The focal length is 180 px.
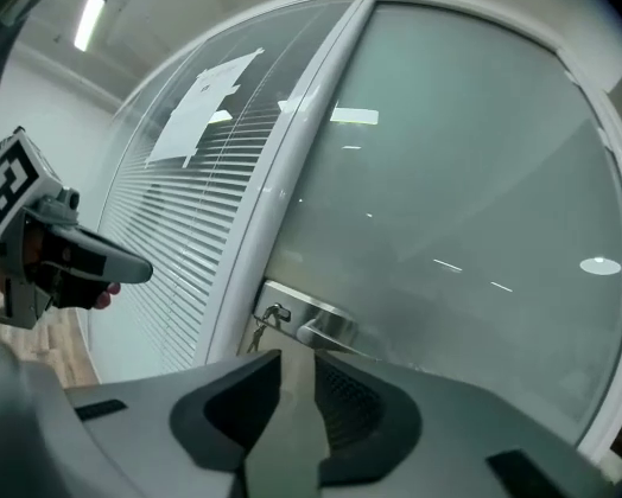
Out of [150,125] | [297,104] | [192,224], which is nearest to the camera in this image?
[297,104]

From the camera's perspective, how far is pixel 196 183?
38.6 cm

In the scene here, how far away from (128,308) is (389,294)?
0.758 m

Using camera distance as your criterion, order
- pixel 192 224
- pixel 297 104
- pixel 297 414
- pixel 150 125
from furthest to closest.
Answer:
pixel 150 125
pixel 192 224
pixel 297 104
pixel 297 414

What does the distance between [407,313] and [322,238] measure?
0.167 meters

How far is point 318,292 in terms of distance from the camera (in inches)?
10.61

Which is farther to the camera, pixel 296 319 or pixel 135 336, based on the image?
pixel 135 336

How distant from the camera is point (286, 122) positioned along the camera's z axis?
296 millimetres

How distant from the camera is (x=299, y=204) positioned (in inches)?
11.98

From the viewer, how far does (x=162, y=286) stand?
366 mm

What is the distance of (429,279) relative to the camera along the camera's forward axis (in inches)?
9.00

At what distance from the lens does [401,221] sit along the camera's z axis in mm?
254

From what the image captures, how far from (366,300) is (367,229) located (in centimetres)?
10.5

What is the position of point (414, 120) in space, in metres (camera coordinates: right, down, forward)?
(0.192, -0.235, 0.272)

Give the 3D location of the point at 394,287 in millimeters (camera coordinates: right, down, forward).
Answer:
(119, 53, 240)

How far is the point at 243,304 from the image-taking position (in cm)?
26.8

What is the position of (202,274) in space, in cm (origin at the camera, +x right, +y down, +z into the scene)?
(-23.1, 5.2, 33.7)

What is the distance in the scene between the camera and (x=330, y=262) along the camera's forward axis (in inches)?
10.74

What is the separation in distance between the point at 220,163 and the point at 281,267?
29.9 centimetres

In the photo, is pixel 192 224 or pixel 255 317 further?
pixel 192 224

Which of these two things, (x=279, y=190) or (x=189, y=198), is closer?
(x=279, y=190)

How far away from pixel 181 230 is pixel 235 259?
0.233 metres

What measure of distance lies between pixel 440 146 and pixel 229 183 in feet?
1.334
